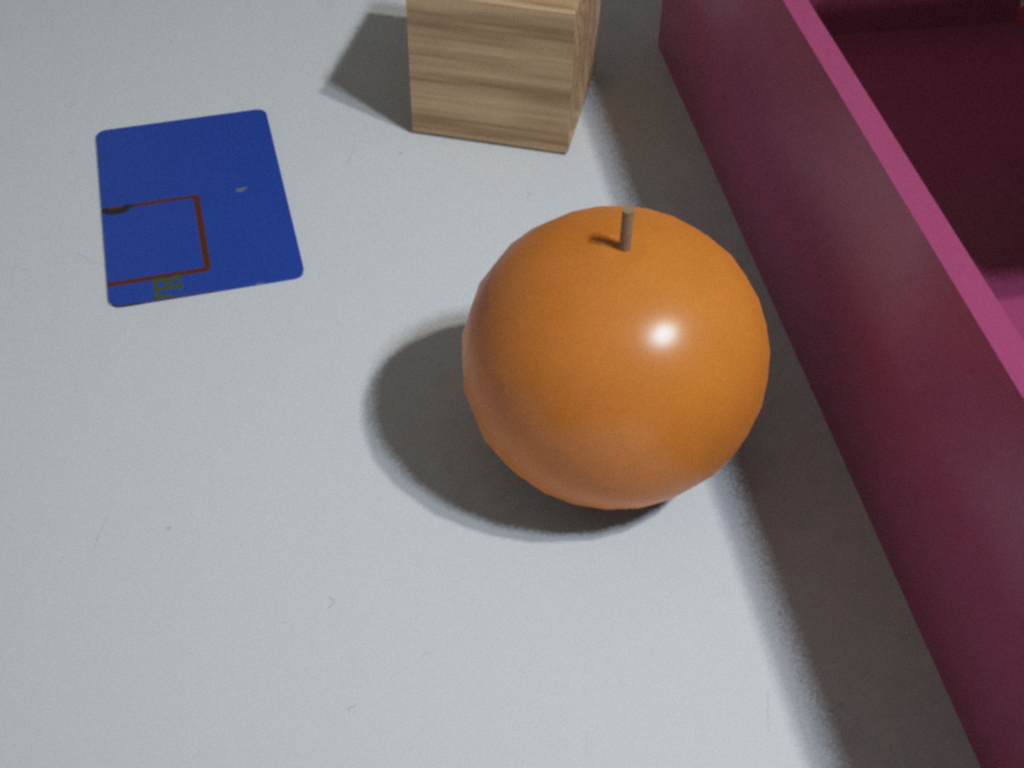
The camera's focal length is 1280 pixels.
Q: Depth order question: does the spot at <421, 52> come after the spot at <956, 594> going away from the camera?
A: Yes.
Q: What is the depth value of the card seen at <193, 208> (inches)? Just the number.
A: 15.0
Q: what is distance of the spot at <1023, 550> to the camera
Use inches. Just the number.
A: 9.2
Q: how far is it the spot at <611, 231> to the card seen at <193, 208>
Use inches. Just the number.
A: 6.2
